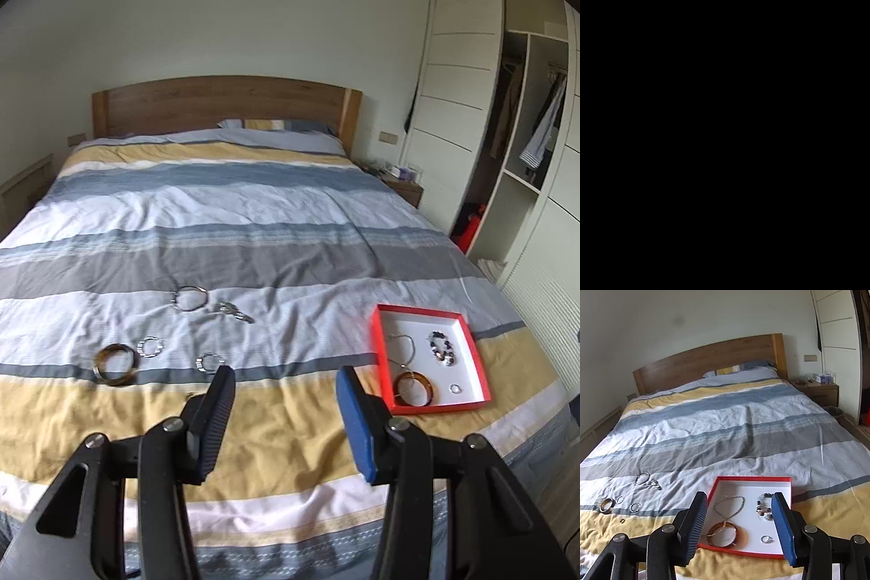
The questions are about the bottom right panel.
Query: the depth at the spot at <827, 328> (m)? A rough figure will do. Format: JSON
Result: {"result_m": 1.34}
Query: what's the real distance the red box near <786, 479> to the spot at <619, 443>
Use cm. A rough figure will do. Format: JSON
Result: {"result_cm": 110}
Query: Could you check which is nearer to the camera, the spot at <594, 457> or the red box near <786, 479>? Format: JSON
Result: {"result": "red box near <786, 479>"}
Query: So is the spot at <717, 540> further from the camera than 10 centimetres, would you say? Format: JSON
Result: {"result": true}
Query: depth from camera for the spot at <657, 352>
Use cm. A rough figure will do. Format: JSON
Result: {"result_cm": 182}
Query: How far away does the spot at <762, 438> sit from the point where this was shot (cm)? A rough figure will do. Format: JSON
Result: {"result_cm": 65}
